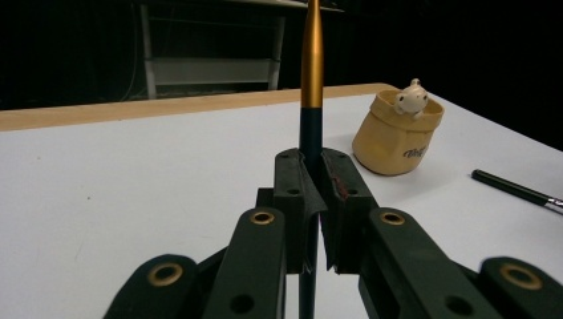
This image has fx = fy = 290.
Test: the tan pouch-shaped pot width greater than 2 in?
Options: Yes | No
Yes
At what distance from the camera does the tan pouch-shaped pot appear?
Options: 11.7 in | 6.1 in
11.7 in
Given the thin pen near (312, 53) and the black pen near (515, 188), return the one farther from the camera.
Options: the black pen | the thin pen
the black pen
